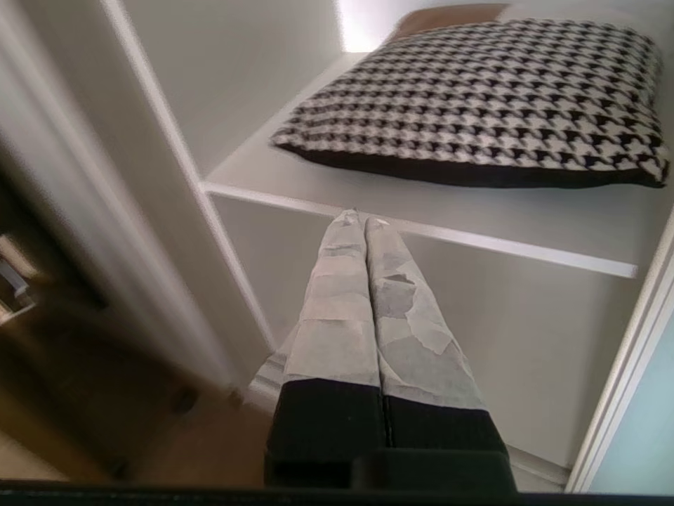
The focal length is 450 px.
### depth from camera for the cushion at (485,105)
47.0 cm

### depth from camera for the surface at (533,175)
45.2 cm

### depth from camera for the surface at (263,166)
67.9 cm

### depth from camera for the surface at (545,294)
96.7 cm

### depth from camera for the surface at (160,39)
58.1 cm

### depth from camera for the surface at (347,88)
56.6 cm

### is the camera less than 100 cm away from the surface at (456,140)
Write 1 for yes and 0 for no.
1

